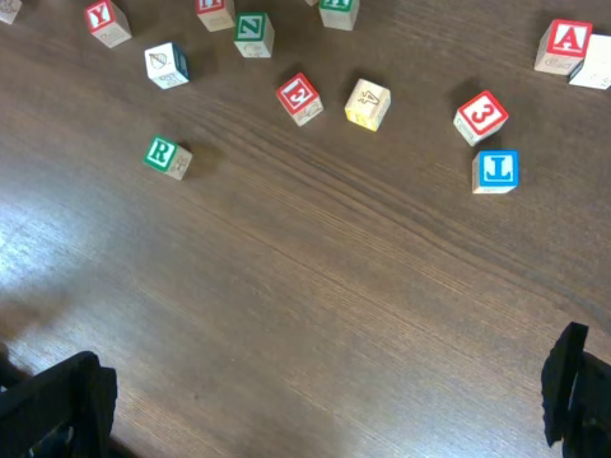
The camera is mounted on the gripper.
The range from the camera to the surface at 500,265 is 0.359 m.
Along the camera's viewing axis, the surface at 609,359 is 0.335 m out.
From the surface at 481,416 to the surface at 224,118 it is 0.367 m.
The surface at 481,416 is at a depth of 0.350 m.
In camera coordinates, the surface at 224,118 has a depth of 0.424 m.
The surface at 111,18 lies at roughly 0.427 m from the camera.
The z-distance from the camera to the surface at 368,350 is 0.374 m.
